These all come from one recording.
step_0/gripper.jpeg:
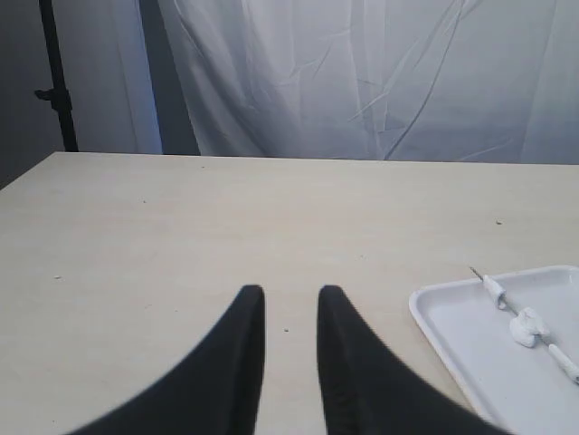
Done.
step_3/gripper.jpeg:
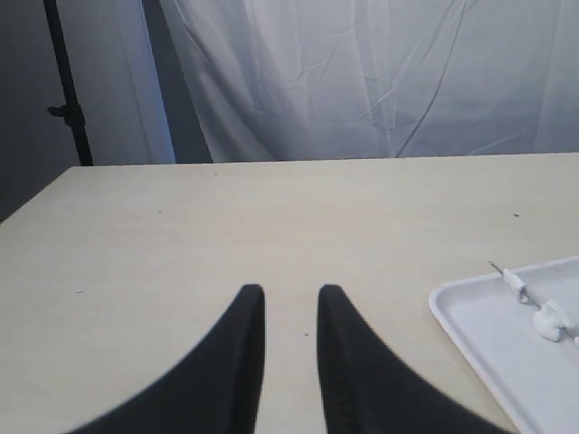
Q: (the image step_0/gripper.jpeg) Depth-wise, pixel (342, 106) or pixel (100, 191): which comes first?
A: pixel (100, 191)
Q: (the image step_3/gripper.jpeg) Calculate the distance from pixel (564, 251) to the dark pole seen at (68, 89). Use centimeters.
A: 73.3 centimeters
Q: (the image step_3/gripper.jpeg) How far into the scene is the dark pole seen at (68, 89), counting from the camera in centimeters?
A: 73.5 centimeters
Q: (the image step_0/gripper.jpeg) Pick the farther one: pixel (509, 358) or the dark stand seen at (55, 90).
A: the dark stand seen at (55, 90)
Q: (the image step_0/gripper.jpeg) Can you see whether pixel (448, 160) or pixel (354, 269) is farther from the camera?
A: pixel (448, 160)
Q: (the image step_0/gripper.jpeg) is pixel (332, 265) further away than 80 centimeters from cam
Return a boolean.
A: false
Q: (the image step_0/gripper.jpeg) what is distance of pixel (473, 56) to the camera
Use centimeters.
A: 73.7 centimeters
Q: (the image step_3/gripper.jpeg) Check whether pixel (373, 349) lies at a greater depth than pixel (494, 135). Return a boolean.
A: false
